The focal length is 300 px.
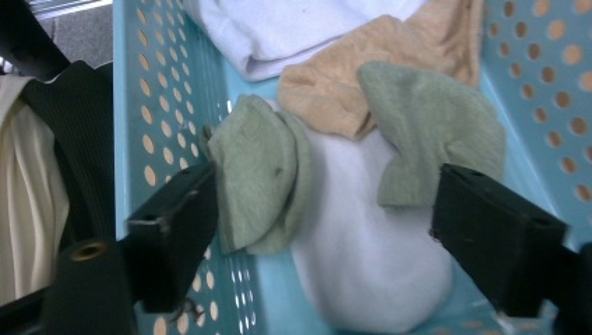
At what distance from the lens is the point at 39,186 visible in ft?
0.71

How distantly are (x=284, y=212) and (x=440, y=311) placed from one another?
9.6cm

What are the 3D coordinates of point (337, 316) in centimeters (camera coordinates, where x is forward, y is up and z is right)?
(14.8, -7.3, 2.0)

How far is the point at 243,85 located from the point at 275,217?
0.360ft

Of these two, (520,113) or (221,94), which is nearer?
(520,113)

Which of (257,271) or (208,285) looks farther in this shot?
(257,271)

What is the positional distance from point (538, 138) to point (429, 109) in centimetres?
6.7

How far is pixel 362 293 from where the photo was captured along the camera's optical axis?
146mm

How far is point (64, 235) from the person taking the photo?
0.22 metres

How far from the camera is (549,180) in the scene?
0.17m

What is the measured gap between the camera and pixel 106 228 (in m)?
0.22

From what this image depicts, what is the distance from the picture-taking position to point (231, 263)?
0.18 metres

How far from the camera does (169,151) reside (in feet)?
0.50

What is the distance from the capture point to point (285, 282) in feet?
0.56

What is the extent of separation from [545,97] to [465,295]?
0.368 feet

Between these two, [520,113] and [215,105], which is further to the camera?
[215,105]

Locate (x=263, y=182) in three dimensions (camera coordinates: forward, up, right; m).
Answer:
(0.157, -0.008, -0.017)
